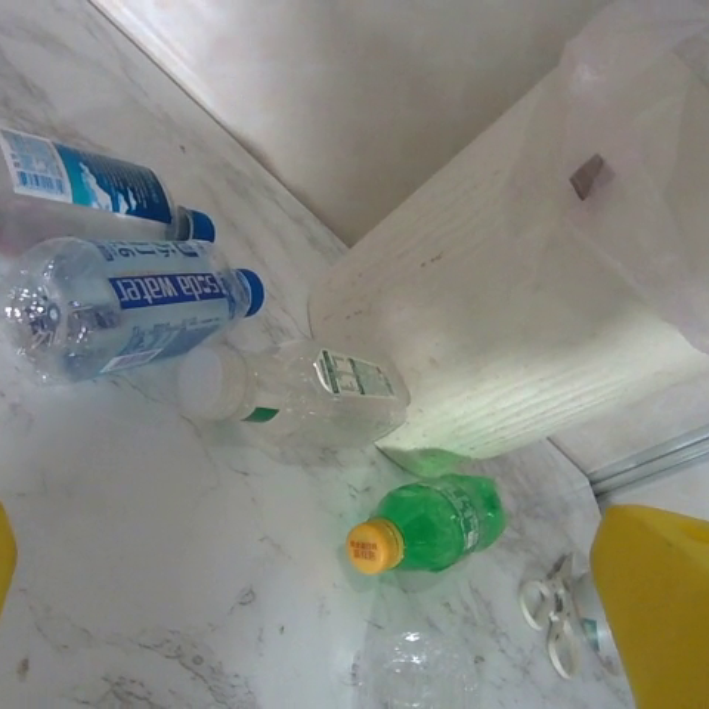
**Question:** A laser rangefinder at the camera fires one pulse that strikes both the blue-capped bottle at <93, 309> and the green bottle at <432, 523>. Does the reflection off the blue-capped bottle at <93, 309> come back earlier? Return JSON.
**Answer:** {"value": "yes"}

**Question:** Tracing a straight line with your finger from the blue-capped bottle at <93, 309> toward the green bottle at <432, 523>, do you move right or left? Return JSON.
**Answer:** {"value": "right"}

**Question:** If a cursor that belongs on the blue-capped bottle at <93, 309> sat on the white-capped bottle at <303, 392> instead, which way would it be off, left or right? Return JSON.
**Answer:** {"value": "right"}

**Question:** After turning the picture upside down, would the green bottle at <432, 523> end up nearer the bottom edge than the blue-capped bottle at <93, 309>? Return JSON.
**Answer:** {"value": "no"}

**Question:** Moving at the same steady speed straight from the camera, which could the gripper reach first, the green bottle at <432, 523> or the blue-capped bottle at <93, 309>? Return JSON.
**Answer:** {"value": "the blue-capped bottle"}

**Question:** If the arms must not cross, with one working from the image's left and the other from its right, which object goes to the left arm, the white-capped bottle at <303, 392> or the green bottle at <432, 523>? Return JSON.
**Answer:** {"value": "the white-capped bottle"}

